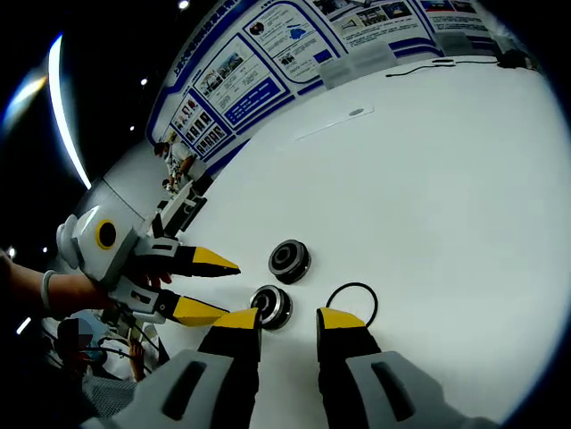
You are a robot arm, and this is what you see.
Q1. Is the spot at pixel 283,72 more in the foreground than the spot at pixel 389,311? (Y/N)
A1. N

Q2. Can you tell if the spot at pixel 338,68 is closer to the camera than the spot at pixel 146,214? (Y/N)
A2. Y

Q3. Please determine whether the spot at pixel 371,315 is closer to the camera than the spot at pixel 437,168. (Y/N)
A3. Y

